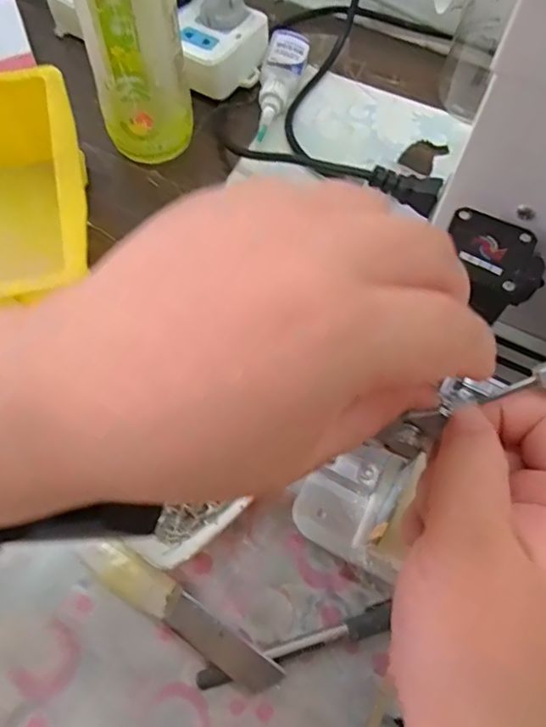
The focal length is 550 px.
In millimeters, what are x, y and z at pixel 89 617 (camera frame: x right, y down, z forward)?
(-97, 134, 291)

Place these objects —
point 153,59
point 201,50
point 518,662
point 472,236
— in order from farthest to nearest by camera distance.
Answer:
point 201,50, point 153,59, point 472,236, point 518,662

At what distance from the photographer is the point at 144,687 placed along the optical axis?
27.6 centimetres

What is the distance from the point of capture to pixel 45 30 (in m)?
0.498

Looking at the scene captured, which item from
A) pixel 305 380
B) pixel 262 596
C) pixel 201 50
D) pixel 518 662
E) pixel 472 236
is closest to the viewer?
pixel 305 380

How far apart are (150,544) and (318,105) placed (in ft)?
1.207

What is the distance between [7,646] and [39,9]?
1.711ft

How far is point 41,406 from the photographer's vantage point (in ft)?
0.443

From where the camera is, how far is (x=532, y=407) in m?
0.179

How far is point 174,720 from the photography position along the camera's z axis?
27.1cm

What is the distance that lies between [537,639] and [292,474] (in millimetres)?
79

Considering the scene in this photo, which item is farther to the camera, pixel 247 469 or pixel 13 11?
pixel 13 11

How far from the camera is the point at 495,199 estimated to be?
278 mm

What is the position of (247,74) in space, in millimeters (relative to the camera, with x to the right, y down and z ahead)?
(-21, -237, 455)

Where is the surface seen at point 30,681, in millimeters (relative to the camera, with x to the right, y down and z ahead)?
(-122, 161, 280)

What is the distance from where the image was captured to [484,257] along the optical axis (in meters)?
0.262

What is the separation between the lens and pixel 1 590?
293 millimetres

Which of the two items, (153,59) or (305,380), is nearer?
(305,380)

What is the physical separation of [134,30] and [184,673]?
367mm

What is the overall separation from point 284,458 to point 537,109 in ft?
0.689

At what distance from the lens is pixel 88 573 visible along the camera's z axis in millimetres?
297

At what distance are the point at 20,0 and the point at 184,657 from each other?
0.555m

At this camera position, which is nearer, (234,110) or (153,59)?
(153,59)
